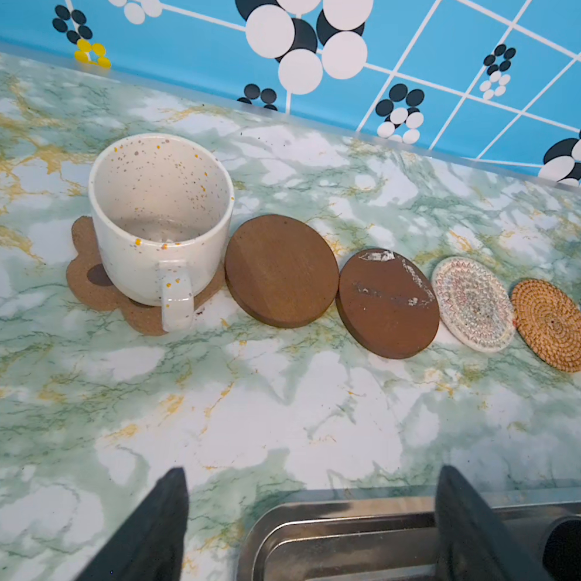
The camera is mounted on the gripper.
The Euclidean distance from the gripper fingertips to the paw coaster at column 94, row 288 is 27.1 cm.
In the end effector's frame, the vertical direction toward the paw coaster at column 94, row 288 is down.
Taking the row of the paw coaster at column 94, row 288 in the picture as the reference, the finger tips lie below it.
